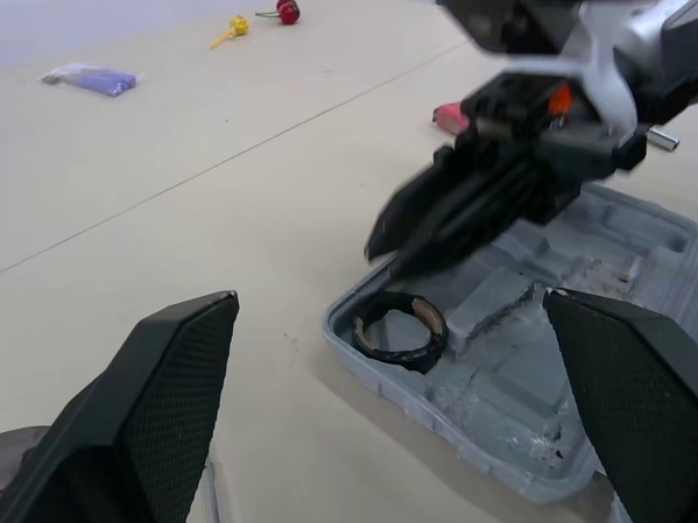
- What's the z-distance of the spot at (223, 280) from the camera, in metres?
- From where the picture was taken, the spot at (223, 280) is about 0.26 m away.
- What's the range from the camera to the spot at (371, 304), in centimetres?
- In this image, the depth of the spot at (371, 304) is roughly 21 cm.
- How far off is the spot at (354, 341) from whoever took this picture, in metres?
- From where the picture was taken, the spot at (354, 341) is about 0.20 m away.
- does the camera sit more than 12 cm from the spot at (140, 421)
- No
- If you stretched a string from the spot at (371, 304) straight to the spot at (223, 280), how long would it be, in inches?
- A straight line from the spot at (371, 304) to the spot at (223, 280) would be 4 in long.
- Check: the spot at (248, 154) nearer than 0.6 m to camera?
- Yes
